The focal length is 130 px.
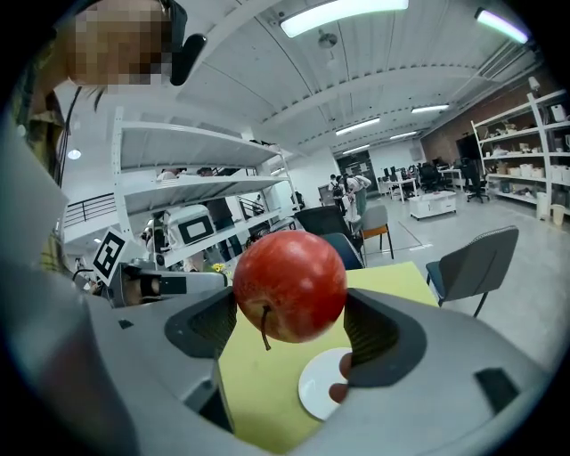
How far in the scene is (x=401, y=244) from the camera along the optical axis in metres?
1.753

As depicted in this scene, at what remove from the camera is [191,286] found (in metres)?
0.126

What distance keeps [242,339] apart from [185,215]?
2.733 feet

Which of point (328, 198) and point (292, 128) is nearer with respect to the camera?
point (292, 128)

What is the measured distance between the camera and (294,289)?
6.3cm

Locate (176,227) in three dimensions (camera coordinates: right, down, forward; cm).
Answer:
(-74.2, 2.6, 73.9)

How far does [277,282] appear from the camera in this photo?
64 millimetres

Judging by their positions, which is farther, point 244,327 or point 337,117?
point 337,117

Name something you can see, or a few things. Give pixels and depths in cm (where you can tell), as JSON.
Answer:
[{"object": "apple", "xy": [289, 284], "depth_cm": 6.3}, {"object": "plate", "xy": [322, 386]}, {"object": "desk", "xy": [263, 393]}]

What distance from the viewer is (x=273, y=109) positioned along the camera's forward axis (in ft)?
7.222

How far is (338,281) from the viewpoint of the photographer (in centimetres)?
7.1

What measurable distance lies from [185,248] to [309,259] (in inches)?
34.71

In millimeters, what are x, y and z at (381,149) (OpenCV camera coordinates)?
(3676, -2949, 4277)

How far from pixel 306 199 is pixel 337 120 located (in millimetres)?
3134

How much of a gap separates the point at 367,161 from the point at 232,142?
5347mm

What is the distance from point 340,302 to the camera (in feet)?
0.231

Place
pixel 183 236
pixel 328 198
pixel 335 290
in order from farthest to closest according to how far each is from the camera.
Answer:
1. pixel 328 198
2. pixel 183 236
3. pixel 335 290

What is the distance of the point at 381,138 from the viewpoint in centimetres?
409.9
